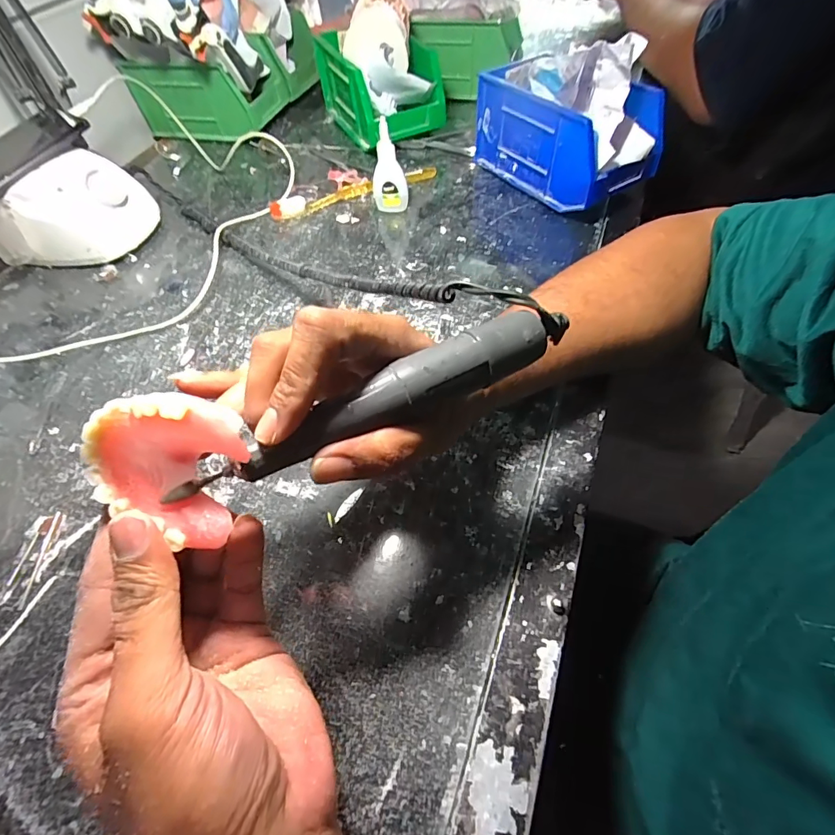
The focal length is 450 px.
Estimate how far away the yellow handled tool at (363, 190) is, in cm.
48.8
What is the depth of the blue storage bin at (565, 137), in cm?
45.1
